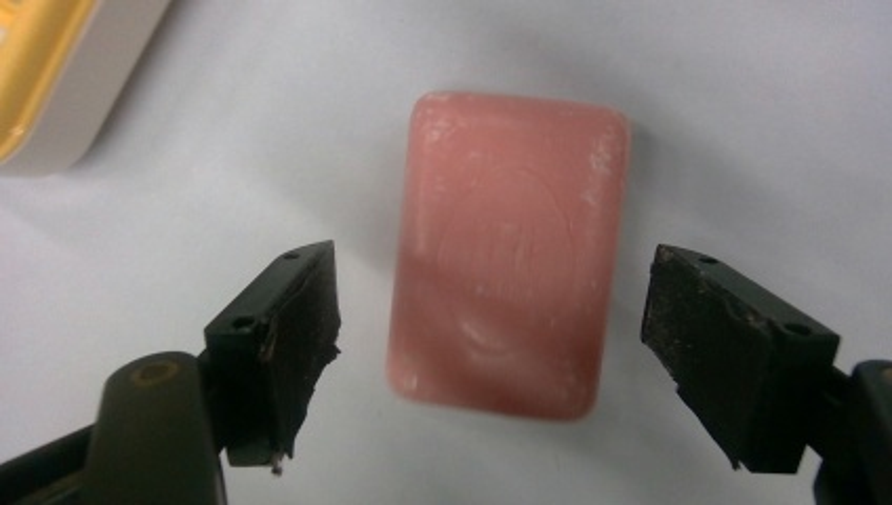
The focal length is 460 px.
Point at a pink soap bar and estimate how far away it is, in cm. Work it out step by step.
Pixel: (516, 167)
Endpoints: (489, 409), (523, 100)
Span in pixels = √((523 - 489)² + (409 - 100)²) = 311 px
True span ≈ 7.4 cm
Depth = focal length · true span / span in pixels = 460 · 7.4 / 311 = 10.9 cm
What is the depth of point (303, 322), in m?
0.081
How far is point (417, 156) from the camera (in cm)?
11.0
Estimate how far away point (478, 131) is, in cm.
10.5
